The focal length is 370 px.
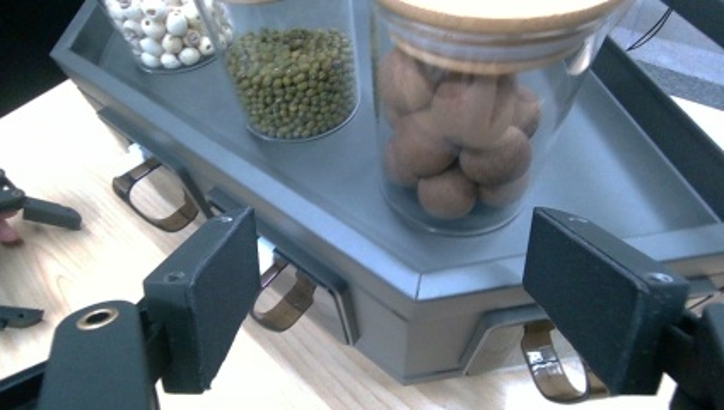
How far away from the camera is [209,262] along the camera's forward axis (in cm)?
7.2

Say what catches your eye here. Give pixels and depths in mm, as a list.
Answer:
- green-bean jar (294, 77): 160 mm
- nut jar (461, 144): 113 mm

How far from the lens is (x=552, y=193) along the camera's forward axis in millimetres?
160

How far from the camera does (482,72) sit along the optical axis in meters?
0.090

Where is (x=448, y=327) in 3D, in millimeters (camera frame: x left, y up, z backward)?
(-34, -48, -144)

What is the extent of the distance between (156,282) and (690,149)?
19.5cm

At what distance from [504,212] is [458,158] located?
0.040 metres

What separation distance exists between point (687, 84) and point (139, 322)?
66.99 inches

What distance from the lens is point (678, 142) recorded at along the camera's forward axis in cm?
15.6

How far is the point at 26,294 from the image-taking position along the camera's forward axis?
0.308 meters

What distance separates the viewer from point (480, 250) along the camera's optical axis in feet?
0.481

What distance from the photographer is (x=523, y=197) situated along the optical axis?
0.146m

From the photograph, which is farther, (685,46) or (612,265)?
(685,46)

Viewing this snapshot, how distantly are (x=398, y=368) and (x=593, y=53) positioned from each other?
164mm

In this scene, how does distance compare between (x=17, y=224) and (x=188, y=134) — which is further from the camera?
(x=17, y=224)

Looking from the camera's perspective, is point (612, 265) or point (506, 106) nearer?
point (612, 265)

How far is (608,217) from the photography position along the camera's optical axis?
152 mm

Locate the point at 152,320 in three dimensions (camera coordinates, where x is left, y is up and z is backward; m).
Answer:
(0.038, -0.021, -0.066)
